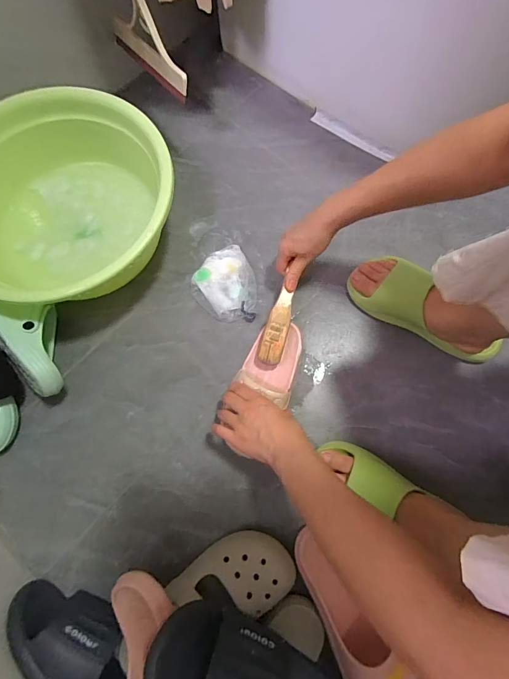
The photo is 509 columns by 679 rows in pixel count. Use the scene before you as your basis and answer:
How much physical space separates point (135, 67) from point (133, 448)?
29.50 inches

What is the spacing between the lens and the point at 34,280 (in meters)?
0.60

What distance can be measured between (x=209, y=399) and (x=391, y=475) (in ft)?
0.97

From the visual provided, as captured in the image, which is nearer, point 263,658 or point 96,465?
point 263,658

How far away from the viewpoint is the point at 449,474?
540 millimetres

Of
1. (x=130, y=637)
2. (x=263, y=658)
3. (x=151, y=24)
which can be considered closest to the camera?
(x=263, y=658)

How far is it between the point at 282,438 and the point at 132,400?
279 millimetres

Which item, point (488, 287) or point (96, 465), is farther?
point (96, 465)

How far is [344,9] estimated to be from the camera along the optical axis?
56.8 cm

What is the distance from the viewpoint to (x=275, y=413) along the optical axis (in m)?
0.45

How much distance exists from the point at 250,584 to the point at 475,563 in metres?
0.34

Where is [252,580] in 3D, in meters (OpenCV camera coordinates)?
(-0.002, 0.319, 0.457)

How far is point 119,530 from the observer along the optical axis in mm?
526

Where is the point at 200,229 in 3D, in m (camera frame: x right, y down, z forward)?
(-0.101, -0.205, 0.659)

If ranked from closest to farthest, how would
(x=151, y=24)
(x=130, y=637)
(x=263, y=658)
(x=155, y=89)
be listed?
(x=263, y=658) < (x=130, y=637) < (x=151, y=24) < (x=155, y=89)

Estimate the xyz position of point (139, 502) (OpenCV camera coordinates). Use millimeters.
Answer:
(-175, 250, 535)

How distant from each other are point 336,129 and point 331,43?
136 millimetres

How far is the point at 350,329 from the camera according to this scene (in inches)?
23.69

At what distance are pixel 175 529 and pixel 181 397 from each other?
0.20 metres

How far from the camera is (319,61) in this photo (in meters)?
0.66

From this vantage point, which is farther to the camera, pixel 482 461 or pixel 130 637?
pixel 482 461

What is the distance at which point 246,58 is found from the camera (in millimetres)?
761

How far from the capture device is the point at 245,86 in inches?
30.14
